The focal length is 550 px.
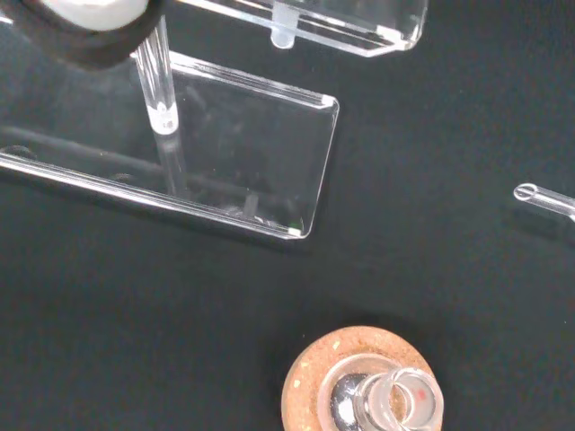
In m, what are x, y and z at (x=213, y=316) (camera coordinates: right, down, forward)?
(-0.042, 0.055, 0.300)

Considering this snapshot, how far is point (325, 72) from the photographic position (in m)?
0.355

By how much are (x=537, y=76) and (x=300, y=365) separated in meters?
0.256

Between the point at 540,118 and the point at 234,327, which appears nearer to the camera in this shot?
the point at 234,327

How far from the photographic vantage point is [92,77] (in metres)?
0.330

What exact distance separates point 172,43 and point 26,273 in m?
0.163

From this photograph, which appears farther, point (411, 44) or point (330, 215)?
point (330, 215)

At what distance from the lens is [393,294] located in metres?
0.317

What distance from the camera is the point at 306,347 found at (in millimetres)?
302

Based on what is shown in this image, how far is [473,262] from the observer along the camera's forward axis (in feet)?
1.083

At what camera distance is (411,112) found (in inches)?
13.98

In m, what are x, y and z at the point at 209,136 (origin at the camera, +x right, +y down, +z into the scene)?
(-0.048, -0.048, 0.329)

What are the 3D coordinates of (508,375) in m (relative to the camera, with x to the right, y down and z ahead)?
(0.123, 0.090, 0.313)

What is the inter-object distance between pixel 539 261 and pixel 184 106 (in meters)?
0.235

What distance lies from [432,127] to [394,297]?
0.115 metres

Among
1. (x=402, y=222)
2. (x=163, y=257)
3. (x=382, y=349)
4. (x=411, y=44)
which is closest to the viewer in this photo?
(x=411, y=44)

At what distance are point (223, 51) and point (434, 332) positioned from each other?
0.215m

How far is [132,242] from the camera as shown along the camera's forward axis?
1.003 ft

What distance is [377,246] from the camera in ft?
1.066

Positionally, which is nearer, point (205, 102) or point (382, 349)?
point (382, 349)

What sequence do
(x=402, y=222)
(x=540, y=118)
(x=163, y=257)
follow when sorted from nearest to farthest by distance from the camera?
(x=163, y=257) < (x=402, y=222) < (x=540, y=118)

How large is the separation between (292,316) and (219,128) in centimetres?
12.0

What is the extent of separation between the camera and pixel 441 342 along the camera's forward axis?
0.313 meters
